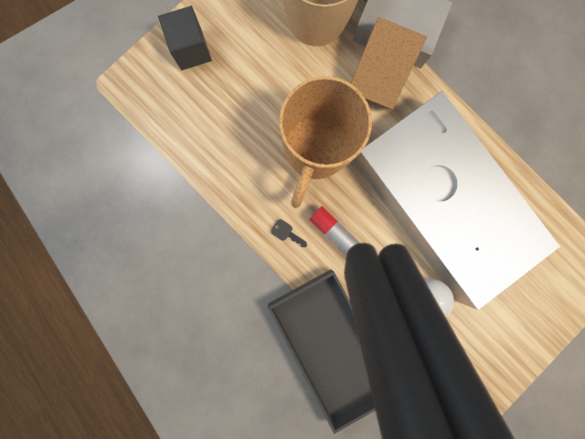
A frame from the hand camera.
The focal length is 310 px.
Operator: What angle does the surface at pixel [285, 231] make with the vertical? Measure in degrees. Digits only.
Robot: 89
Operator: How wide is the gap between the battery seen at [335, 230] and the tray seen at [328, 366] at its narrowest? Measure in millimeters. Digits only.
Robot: 21
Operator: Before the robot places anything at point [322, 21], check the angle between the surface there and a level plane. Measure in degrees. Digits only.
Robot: 87
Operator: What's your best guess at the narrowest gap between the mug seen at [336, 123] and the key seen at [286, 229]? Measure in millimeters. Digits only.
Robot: 31
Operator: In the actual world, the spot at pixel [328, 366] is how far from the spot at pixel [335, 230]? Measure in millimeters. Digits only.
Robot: 147
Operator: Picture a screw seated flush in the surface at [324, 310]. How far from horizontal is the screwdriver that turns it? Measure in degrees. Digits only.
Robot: 90
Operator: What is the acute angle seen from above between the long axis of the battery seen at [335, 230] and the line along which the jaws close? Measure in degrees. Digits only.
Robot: 43
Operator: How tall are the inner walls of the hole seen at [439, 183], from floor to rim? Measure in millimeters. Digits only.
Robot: 6
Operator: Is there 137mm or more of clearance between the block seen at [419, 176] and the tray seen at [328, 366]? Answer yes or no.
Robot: no
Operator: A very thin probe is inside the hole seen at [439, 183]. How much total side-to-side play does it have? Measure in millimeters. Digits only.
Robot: 37
